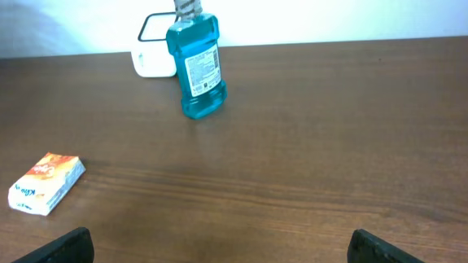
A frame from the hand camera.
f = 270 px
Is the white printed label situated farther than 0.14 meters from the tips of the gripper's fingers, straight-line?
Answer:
yep
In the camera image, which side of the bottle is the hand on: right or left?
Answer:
right
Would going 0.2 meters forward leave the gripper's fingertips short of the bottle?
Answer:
yep
